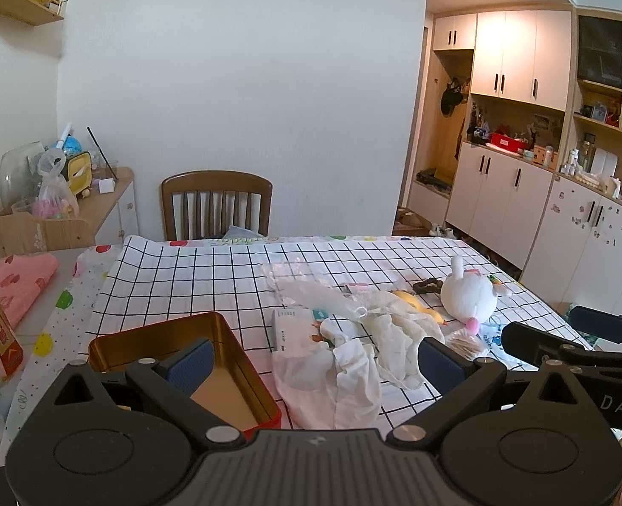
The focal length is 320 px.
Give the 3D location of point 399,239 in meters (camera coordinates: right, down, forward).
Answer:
(0.236, -0.037, 0.829)

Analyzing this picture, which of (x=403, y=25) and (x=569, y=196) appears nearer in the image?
(x=403, y=25)

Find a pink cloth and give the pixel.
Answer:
(18, 279)

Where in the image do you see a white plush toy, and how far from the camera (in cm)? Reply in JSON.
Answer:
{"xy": [468, 296], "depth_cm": 49.4}

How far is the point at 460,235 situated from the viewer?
2.79 m

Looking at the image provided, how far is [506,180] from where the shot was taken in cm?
213.7

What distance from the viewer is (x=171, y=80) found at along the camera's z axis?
1.04 meters

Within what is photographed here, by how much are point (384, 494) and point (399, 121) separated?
161.3cm

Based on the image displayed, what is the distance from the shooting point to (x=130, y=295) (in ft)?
1.61

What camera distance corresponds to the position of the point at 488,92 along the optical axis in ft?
7.00

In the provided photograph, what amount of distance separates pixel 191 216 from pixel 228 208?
17.0 centimetres

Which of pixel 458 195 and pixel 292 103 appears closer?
pixel 292 103

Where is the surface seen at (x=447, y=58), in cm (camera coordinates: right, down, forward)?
(142.0, -205.9, 266.9)

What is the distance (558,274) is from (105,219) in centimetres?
255.1

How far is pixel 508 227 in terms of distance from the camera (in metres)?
2.17

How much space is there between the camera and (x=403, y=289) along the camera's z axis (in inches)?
24.12

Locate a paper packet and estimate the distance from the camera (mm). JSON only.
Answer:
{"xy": [294, 328], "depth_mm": 446}

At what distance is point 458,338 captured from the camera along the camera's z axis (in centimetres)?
44.9

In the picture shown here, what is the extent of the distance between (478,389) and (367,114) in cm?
148.7

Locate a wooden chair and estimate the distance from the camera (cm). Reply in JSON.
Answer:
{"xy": [216, 202], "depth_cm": 128.2}

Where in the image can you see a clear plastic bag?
(307,287)

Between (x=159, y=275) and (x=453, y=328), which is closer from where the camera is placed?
(x=453, y=328)
